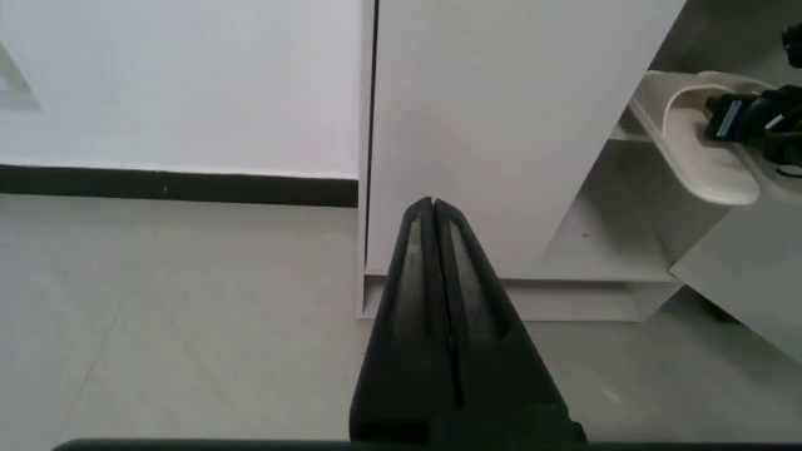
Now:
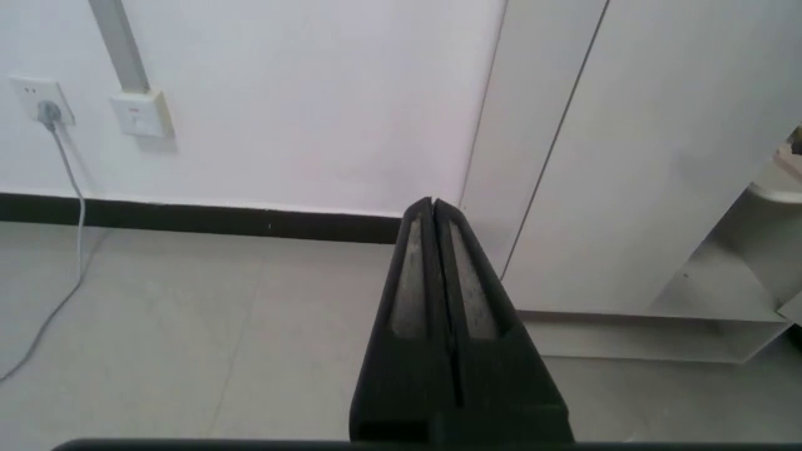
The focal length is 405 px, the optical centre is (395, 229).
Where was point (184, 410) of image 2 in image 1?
[40, 380]
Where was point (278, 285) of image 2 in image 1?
[164, 249]
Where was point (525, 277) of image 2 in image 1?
[386, 239]
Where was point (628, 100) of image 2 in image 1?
[438, 28]
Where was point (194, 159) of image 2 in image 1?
[58, 115]
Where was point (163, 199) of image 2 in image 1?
[38, 160]
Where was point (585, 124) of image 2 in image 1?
[394, 59]
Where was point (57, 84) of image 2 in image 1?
out of view
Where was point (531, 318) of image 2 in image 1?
hidden
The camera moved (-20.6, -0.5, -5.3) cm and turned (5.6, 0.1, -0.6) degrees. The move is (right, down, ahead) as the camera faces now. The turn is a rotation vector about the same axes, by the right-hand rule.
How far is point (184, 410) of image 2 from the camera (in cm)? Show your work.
Same point in image 1: (40, 380)
Lens distortion: small
Without the rotation = (40, 380) rotated by (-5.6, -0.1, 0.6) degrees = (22, 423)
Shift in x = 22 - 184 = -162 px
Pixels from centre = 22 - 395 = -373 px
Depth = (focal length · move right - pixels from centre · move ahead) / shift = (405 · (-20.6) - (-373) · (-5.3)) / (-162) = (-8343 - 1976.9) / (-162) = -10319.9 / (-162) = 63.7 cm
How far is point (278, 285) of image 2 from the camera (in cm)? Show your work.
Same point in image 1: (164, 249)
Lens distortion: small
Without the rotation = (164, 249) rotated by (-5.6, -0.1, 0.6) degrees = (160, 287)
Shift in x = 160 - 278 = -118 px
Pixels from centre = 160 - 395 = -235 px
Depth = (focal length · move right - pixels from centre · move ahead) / shift = (405 · (-20.6) - (-235) · (-5.3)) / (-118) = (-8343 - 1245.5) / (-118) = -9588.5 / (-118) = 81.3 cm
